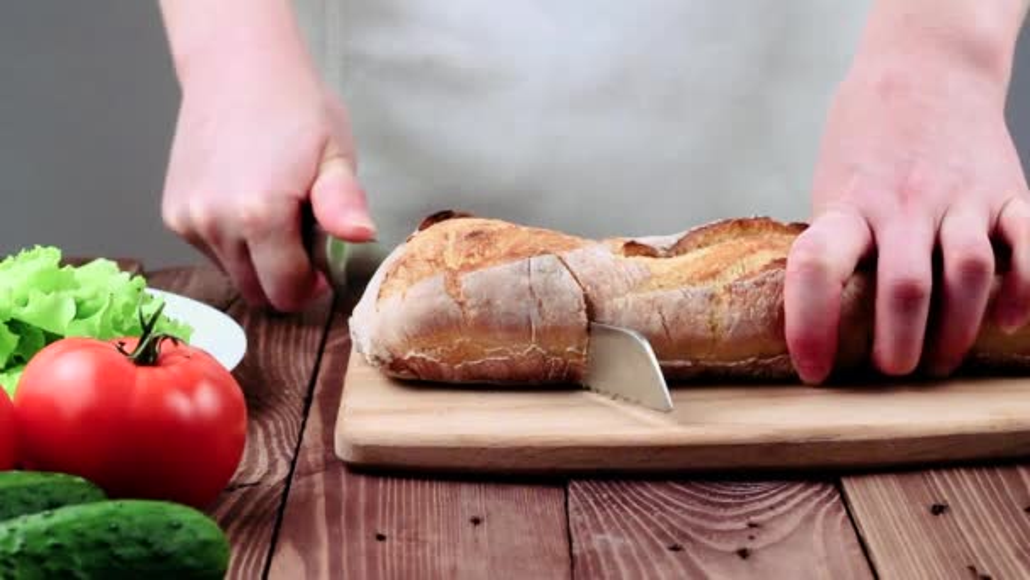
object length the red tomato at column 132, row 418 (mm): 87
the knife at column 625, row 368 real width (mm): 29
distance camera to the red tomato at column 132, row 418 (mm): 900
